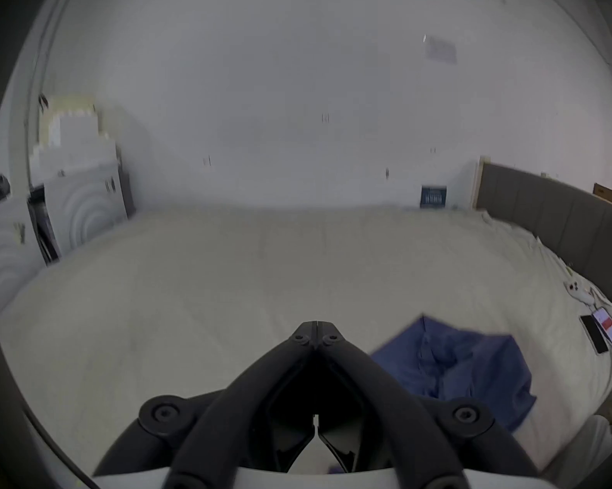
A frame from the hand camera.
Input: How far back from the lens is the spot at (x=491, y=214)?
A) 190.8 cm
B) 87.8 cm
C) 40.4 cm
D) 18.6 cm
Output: B
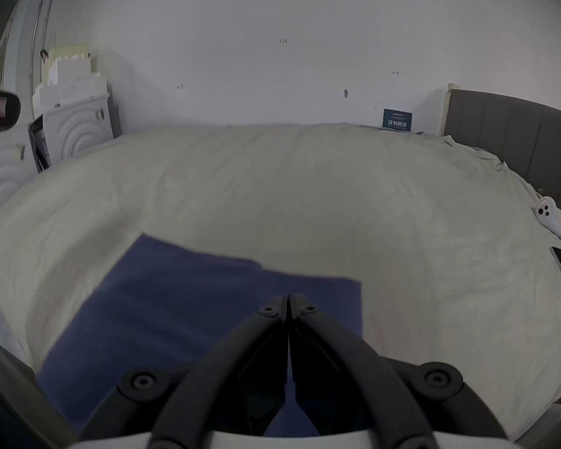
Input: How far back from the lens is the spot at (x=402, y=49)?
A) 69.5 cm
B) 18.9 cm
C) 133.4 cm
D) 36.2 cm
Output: A
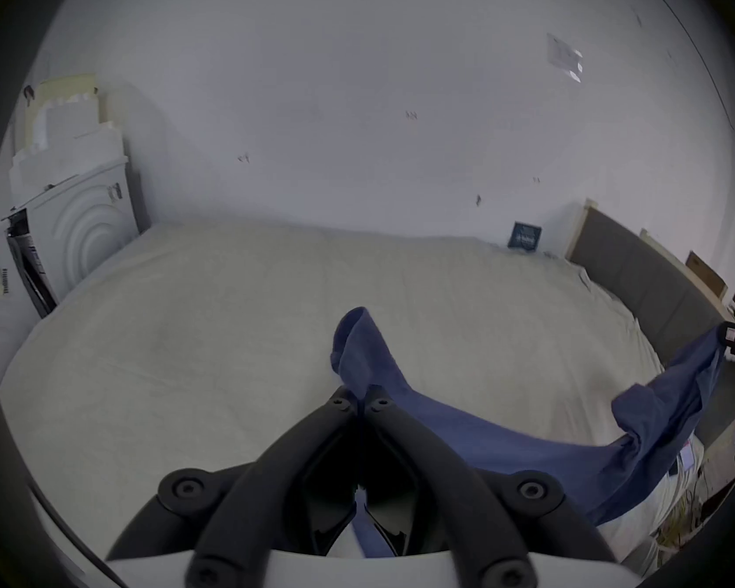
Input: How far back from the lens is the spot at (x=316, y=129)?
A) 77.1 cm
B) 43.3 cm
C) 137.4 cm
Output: A
